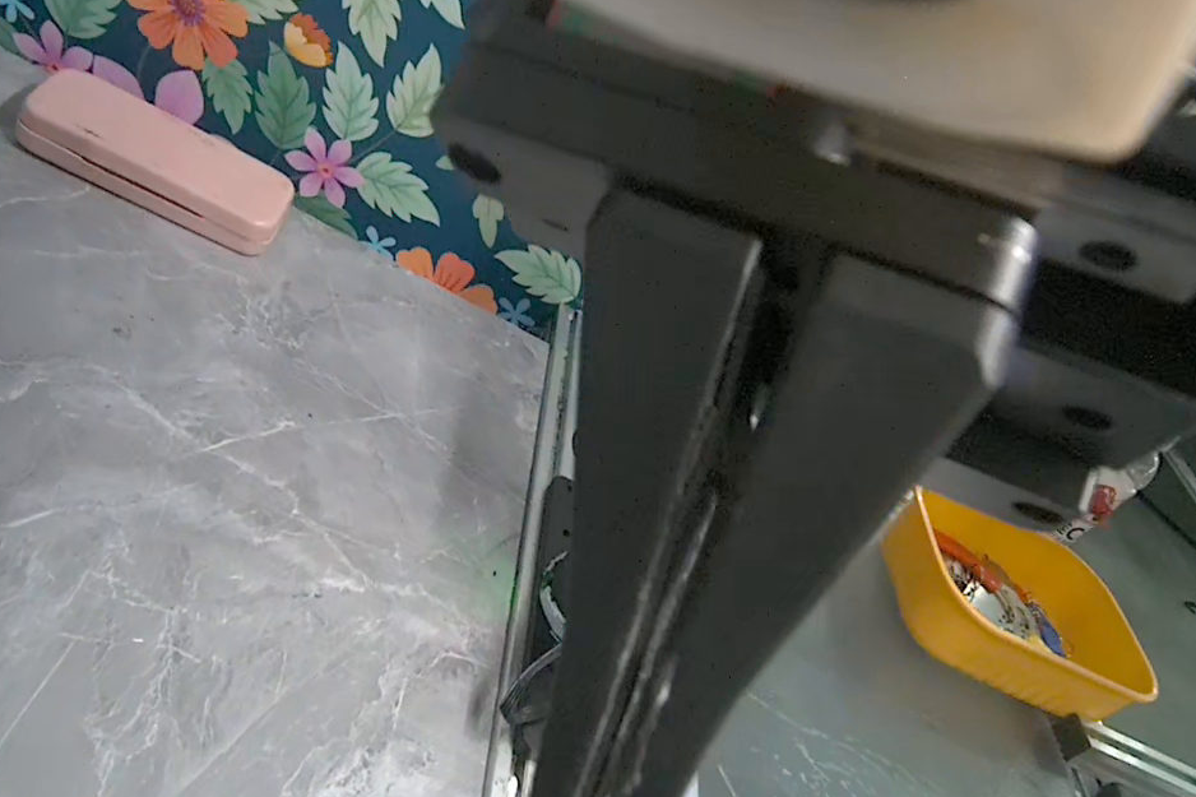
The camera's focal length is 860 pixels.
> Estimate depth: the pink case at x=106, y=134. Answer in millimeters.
560mm
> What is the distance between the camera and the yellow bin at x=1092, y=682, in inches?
27.9in
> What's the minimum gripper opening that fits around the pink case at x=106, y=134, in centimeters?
6.6cm
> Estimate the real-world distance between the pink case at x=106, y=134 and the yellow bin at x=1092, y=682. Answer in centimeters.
83.6cm
